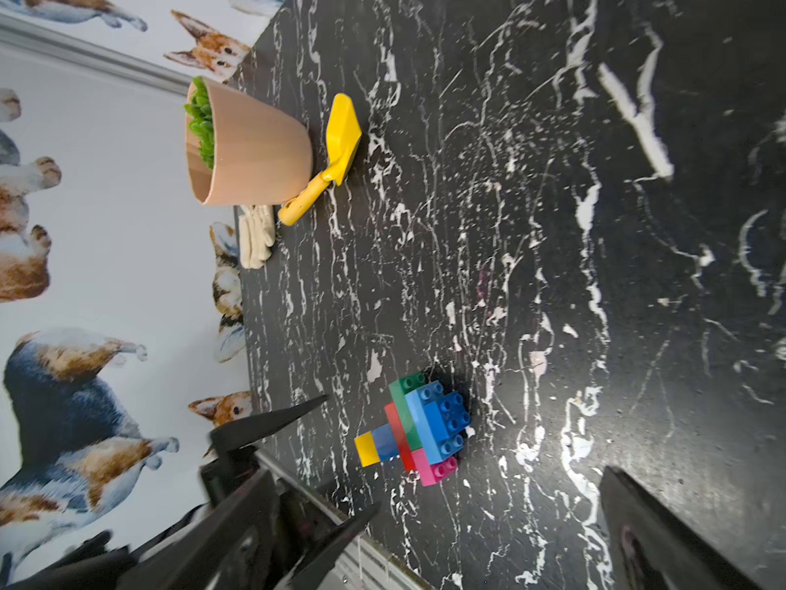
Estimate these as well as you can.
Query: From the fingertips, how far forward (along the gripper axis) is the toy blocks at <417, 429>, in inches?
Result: 6.2 in in the pointing direction.
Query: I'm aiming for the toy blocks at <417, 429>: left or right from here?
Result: Easy: left.
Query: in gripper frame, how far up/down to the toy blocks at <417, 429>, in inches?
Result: It's 5.8 in down in the gripper's frame.
